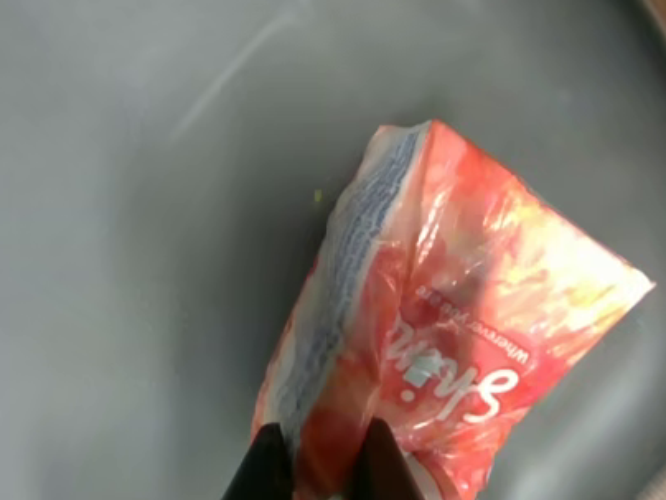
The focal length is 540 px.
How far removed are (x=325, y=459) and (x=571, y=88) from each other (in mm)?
88

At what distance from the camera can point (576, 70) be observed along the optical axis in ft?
0.362

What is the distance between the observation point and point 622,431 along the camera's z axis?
0.127 meters

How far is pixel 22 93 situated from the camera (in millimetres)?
92

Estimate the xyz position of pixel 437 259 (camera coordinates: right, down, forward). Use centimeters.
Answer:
(1.8, 0.2, 9.2)

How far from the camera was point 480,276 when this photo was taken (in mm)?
93

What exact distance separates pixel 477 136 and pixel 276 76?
0.043m

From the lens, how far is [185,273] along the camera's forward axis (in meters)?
0.105

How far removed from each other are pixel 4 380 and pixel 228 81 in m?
0.072

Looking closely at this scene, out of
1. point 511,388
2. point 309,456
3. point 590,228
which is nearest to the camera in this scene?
point 309,456

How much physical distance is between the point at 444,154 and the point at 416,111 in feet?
0.072

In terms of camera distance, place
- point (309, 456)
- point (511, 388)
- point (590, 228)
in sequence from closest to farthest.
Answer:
1. point (309, 456)
2. point (511, 388)
3. point (590, 228)

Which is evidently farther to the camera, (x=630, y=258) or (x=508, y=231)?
(x=630, y=258)

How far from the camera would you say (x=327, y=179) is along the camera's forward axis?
0.352 feet

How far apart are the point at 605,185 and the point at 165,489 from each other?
11.7 cm

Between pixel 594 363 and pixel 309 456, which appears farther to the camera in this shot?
pixel 594 363

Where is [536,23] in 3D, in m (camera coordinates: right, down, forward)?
(0.041, -0.045, 0.108)

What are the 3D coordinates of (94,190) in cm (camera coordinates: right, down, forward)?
(-4.4, -1.1, 9.8)

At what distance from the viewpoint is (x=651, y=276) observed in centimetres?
12.4

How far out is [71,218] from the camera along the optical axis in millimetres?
98

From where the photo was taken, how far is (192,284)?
0.106 meters

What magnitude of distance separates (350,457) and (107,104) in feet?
0.240

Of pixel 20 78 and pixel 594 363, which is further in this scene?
pixel 594 363
